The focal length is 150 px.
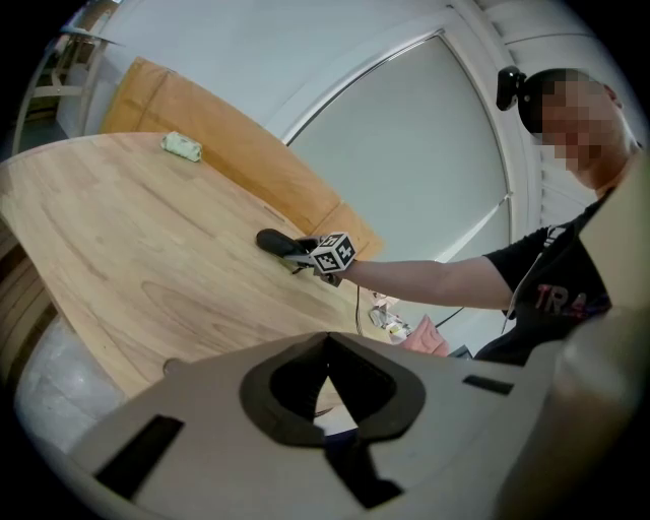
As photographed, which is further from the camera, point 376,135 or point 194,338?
point 376,135

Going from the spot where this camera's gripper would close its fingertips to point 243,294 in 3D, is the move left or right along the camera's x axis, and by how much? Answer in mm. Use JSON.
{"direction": "left", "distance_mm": 175}

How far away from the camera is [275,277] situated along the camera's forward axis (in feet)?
1.304

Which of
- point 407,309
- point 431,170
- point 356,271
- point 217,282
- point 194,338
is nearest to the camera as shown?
point 194,338

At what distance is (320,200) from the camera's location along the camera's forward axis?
0.739 metres

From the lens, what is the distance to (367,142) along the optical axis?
78.3cm

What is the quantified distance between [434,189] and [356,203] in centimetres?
66.5

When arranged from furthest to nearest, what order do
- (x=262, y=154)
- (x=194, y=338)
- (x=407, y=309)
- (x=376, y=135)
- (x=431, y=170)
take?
(x=407, y=309)
(x=431, y=170)
(x=376, y=135)
(x=262, y=154)
(x=194, y=338)

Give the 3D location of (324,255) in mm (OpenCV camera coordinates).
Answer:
(-2, -7, 343)

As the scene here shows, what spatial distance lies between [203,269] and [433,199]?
145.7 cm

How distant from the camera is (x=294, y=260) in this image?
436 millimetres

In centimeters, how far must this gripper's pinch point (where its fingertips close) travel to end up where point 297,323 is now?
26.1

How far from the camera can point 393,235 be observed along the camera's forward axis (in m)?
1.196

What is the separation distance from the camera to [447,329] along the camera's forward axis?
231.9 centimetres

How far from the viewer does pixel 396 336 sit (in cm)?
167.0

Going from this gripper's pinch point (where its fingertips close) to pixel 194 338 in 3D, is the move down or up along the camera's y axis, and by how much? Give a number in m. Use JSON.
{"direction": "down", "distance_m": 0.061}

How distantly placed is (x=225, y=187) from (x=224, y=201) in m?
0.118

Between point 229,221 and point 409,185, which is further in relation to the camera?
point 409,185

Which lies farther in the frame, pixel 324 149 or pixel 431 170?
pixel 431 170

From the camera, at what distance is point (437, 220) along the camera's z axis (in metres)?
1.168

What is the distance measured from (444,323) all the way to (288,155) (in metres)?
3.489

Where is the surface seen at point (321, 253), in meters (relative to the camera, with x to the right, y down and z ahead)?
(-0.009, -0.012, 0.342)

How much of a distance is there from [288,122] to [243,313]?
770 mm

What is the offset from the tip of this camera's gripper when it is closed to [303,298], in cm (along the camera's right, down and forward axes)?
(-7.1, 5.9, 31.3)

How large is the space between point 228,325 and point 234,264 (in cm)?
14.5

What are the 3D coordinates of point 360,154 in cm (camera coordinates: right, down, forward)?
(21.1, -63.8, 82.2)

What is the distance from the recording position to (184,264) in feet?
0.716
